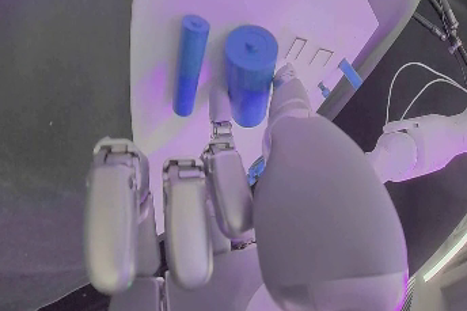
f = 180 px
In real life, the thinner blue rod at <190, 61> is about 4.9 cm long.
The camera is separated from the thinner blue rod at <190, 61> by 8.5 cm.
